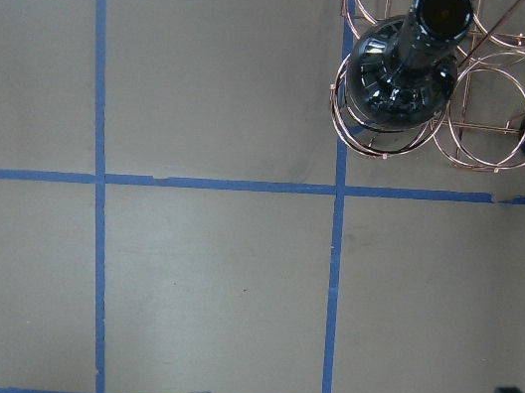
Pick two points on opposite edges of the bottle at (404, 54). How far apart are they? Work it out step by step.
Actual size ≈ 6.5 cm
Edge pixels: (357, 43), (456, 68)
Size in the image = √((456 − 357)² + (68 − 43)²) = 102 px
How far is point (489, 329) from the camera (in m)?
0.484
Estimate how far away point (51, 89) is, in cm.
46.1
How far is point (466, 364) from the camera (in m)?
0.489
